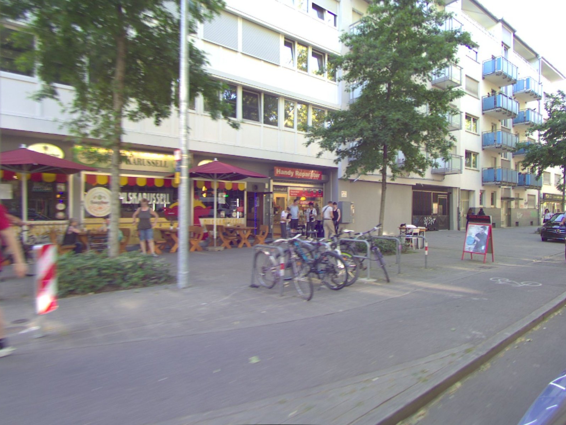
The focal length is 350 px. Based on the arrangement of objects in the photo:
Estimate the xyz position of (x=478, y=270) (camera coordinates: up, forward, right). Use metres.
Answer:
(-1.34, 8.56, 4.71)

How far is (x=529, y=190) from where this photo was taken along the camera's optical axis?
34342 mm

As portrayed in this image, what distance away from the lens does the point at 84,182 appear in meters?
11.3

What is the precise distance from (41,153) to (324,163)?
11234 millimetres

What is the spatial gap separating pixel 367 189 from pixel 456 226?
10136mm

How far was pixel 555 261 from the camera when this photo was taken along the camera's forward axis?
35.2 ft

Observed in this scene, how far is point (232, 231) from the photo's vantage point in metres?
14.4

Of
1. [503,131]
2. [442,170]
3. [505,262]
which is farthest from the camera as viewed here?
[503,131]

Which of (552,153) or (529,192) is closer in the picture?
(552,153)

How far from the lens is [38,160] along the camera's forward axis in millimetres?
8276

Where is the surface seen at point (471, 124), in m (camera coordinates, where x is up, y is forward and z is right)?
(6.59, 27.39, 14.65)

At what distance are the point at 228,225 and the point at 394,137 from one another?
23.0 ft

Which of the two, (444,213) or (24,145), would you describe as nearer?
(24,145)

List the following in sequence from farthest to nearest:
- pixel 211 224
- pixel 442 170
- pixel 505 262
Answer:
pixel 442 170
pixel 211 224
pixel 505 262

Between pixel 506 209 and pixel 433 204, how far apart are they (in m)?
12.4

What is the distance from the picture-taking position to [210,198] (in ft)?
58.5

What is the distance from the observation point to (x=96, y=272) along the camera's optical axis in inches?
256

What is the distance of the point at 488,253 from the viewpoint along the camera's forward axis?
488 inches

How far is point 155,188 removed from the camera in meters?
19.8

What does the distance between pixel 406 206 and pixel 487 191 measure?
11.6m

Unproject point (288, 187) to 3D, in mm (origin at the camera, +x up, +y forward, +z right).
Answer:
(1163, 16745, 258)

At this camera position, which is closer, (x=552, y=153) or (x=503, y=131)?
(x=552, y=153)

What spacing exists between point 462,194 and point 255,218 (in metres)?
16.8
